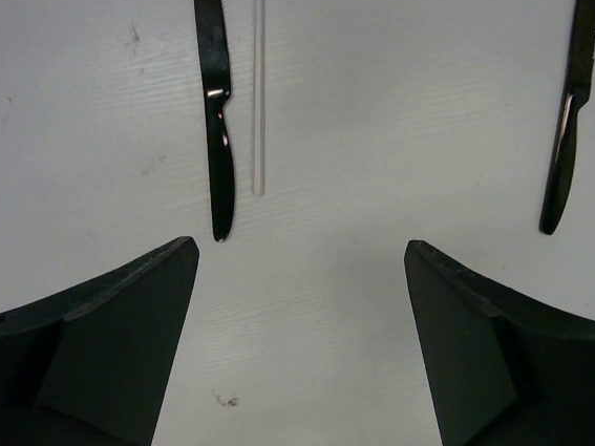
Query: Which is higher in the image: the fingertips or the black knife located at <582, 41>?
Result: the black knife located at <582, 41>
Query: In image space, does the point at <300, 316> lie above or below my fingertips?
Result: below
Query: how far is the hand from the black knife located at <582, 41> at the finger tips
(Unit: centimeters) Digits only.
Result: 27.6
